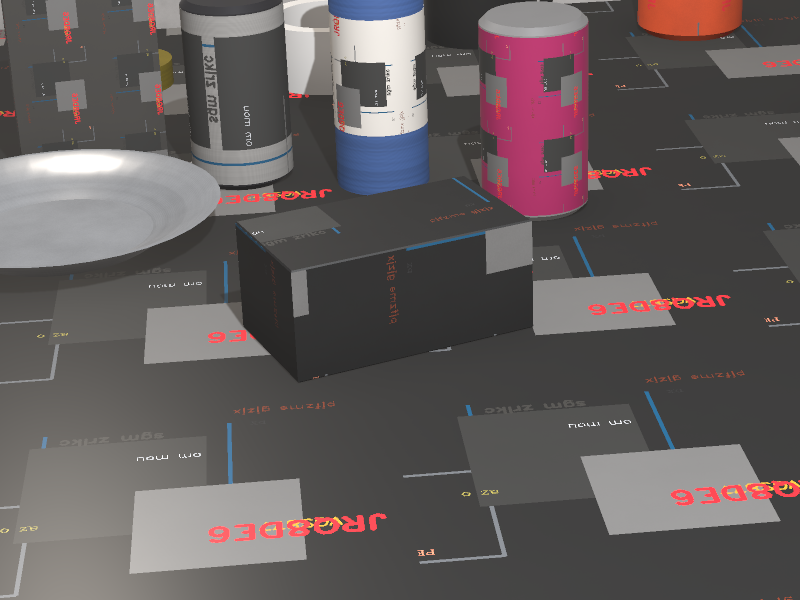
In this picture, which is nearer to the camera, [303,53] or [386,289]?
[386,289]

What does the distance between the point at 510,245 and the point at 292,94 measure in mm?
455

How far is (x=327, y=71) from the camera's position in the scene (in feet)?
4.675

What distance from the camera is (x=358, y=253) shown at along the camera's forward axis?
3.240ft

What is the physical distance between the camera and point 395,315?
1.005 metres

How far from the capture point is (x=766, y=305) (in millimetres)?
1061

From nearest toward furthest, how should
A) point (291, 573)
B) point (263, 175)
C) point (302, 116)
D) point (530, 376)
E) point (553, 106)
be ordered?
point (291, 573) → point (530, 376) → point (553, 106) → point (263, 175) → point (302, 116)

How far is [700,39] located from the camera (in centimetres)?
152.0

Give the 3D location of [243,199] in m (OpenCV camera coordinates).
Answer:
(-0.100, -0.064, 1.241)

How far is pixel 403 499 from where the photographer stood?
88.2 cm

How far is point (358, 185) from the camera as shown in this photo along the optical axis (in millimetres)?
1239

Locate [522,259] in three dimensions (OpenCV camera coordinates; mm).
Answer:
(65, -21, 1027)

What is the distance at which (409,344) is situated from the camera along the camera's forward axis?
3.332 feet

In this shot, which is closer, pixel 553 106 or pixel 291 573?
pixel 291 573

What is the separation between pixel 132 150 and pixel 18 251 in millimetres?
135

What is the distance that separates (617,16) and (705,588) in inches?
34.10

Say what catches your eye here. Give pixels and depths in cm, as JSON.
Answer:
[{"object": "box", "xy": [384, 276], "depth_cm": 99.4}]

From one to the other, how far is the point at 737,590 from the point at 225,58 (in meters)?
0.554
